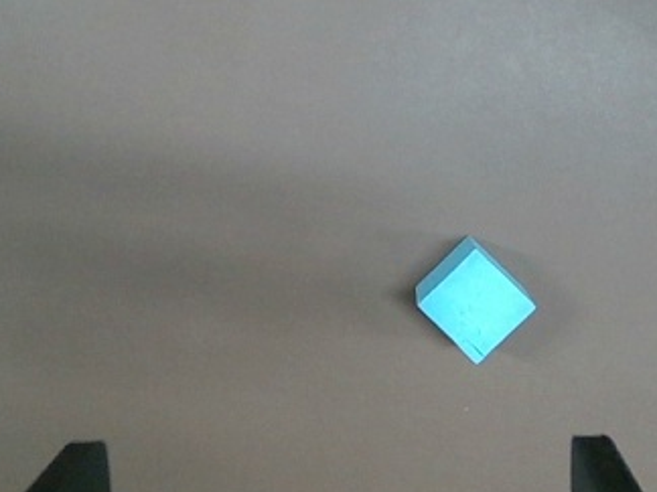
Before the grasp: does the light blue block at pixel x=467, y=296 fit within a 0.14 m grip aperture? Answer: Yes
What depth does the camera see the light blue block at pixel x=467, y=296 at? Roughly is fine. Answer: 55 cm or so.
